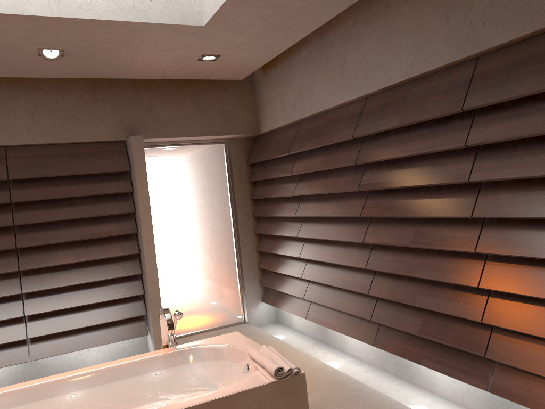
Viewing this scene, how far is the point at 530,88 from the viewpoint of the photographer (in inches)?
84.7

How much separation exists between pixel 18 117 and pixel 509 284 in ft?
12.7

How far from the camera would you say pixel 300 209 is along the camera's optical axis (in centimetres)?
424

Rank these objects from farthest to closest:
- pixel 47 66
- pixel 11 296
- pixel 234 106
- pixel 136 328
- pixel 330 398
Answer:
pixel 234 106
pixel 136 328
pixel 11 296
pixel 47 66
pixel 330 398

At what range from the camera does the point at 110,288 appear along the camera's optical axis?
4.24 meters

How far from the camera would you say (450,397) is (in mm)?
3032

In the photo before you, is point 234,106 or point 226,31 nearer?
point 226,31

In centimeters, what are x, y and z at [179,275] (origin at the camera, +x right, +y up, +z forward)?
(-95, -73, 483)

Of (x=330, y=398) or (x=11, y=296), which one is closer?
(x=330, y=398)

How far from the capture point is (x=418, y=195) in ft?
9.68

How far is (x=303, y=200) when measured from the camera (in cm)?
426

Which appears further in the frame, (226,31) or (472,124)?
(226,31)

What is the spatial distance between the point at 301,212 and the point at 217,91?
61.2 inches

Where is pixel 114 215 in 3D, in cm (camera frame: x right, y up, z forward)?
(-145, -10, 431)

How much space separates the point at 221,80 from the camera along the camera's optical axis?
15.7ft

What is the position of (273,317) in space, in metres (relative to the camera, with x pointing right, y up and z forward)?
(0.01, -1.26, 5.26)

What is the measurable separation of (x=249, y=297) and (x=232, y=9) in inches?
125

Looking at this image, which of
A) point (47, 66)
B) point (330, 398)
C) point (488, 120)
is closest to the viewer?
point (488, 120)

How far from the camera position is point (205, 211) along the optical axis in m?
4.97

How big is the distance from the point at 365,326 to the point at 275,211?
156 centimetres

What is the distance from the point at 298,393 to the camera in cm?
228

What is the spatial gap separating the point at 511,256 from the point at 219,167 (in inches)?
128

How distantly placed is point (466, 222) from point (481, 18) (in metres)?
1.08
